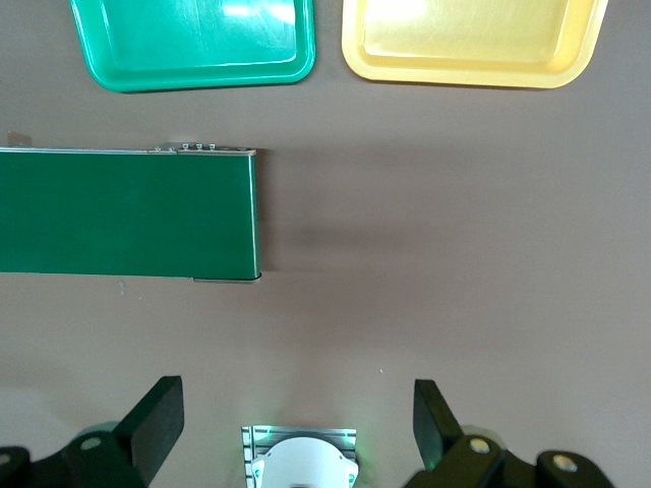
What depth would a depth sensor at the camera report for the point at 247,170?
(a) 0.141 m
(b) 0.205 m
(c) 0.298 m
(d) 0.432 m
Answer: d
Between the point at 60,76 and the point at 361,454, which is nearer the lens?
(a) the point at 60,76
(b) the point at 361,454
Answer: a
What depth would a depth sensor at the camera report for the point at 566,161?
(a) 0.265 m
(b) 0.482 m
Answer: b
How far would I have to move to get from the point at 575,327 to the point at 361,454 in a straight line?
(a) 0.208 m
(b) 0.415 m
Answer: b
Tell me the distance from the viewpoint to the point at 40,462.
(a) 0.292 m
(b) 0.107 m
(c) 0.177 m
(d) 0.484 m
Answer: b
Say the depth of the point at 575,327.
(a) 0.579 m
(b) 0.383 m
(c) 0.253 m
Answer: a
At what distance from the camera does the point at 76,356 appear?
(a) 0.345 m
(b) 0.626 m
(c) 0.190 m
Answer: b
